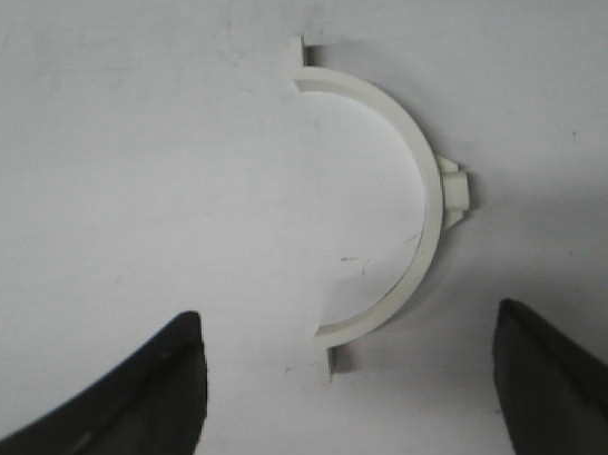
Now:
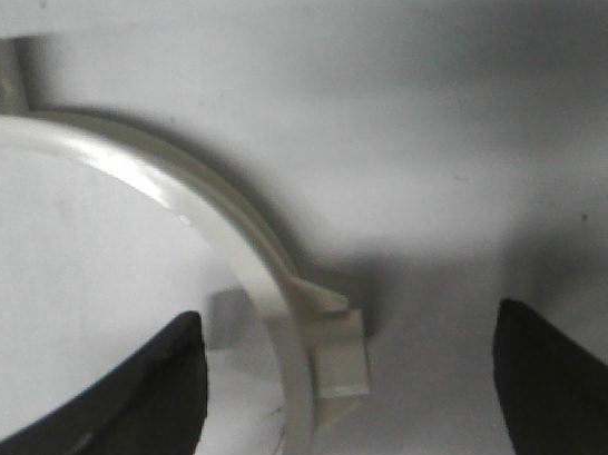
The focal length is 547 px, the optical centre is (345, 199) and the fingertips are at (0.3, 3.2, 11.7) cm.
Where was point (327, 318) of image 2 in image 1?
[449, 172]
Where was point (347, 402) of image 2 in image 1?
[457, 213]
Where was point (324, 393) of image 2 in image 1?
[447, 203]
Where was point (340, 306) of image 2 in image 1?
[454, 169]
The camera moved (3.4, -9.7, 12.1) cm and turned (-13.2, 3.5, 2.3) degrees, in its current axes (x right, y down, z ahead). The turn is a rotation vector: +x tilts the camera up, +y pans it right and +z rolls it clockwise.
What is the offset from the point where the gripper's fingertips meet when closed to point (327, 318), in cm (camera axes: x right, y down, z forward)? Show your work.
Match in image 1: (449, 172)
Lens distortion: small
Without the rotation = (449, 172) rotated by (13.2, -3.5, -2.3) degrees = (414, 39)
Parallax in y = 39 − 318 = -279 px
Pixels from centre = 39 − 199 = -160 px
Depth = (focal length × move down − pixels from centre × move ahead) ÷ parallax = (547 × (-9.7) − (-160) × 12.1) ÷ (-279) = (-5305.9 − (-1936)) ÷ (-279) = -3369.9 ÷ (-279) = 12.1 cm
Right of the camera = (x − centre x) × depth ÷ focal length = (327 − 345) × 12.1 ÷ 547 = -0.4 cm
Down from the camera = (y − centre y) × depth ÷ focal length = (318 − 199) × 12.1 ÷ 547 = 2.6 cm
Offset = (right, down, depth) − fingertips = (-0.4, 2.6, 12.1) − (0.3, 3.2, 11.7) = (-0.7, -0.6, 0.4) cm
Is that point where the fingertips would close? maybe
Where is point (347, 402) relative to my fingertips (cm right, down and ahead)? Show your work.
Match in image 1: (457, 213)
Lens distortion: small
Without the rotation = (457, 213) rotated by (13.2, -3.5, -2.3) degrees = (422, 82)
Parallax in y = 82 − 402 = -320 px
Pixels from centre = 82 − 199 = -117 px
Depth = (focal length × move down − pixels from centre × move ahead) ÷ parallax = (547 × (-9.7) − (-117) × 12.1) ÷ (-320) = (-5305.9 − (-1415.7)) ÷ (-320) = -3890.2 ÷ (-320) = 12.2 cm
Right of the camera = (x − centre x) × depth ÷ focal length = (347 − 345) × 12.2 ÷ 547 = 0.0 cm
Down from the camera = (y − centre y) × depth ÷ focal length = (402 − 199) × 12.2 ÷ 547 = 4.5 cm
Offset = (right, down, depth) − fingertips = (0.0, 4.5, 12.2) − (0.3, 3.2, 11.7) = (-0.3, 1.3, 0.5) cm
Is that point where the fingertips would close? maybe
